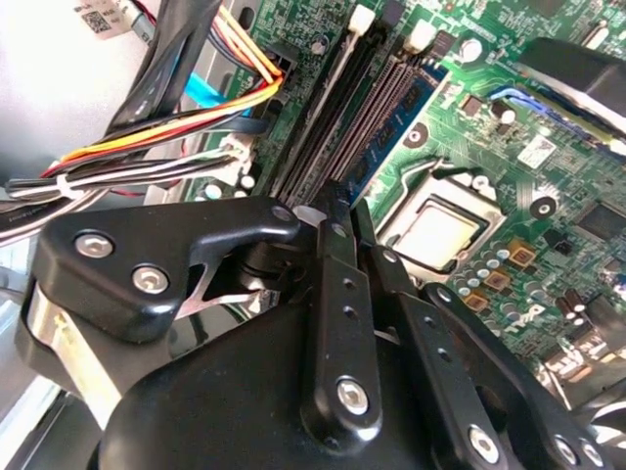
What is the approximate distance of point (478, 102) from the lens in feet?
0.52

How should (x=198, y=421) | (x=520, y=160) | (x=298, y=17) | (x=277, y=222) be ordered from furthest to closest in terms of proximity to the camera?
(x=520, y=160) > (x=298, y=17) > (x=277, y=222) > (x=198, y=421)

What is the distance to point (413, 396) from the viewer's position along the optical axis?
0.08m

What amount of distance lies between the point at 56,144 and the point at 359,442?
21.4 centimetres

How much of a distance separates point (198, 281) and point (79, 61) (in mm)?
144

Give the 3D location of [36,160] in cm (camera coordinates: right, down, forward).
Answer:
(-14.8, -3.8, 20.6)

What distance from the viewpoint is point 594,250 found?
0.20m

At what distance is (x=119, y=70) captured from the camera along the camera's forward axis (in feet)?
0.58

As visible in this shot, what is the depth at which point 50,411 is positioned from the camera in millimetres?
195

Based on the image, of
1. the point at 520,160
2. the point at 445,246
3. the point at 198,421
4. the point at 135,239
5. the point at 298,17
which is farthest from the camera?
the point at 445,246

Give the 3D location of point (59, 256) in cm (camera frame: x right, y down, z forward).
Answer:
(-4.4, 0.4, 6.8)

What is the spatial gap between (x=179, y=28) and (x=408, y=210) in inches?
5.05

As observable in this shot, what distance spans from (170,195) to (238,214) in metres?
0.12

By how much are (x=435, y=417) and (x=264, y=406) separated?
3.2cm

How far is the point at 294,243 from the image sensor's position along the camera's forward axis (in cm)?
11.8

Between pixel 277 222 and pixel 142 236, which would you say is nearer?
pixel 142 236

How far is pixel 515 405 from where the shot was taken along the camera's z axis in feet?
0.30

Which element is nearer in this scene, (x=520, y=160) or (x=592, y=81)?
(x=592, y=81)

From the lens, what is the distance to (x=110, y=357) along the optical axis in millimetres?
67

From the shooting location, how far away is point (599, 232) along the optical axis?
0.616ft

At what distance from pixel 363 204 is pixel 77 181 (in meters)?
0.10

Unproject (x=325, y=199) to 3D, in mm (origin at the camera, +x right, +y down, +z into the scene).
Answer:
(5, -13, 151)

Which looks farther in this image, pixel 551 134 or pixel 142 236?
pixel 551 134
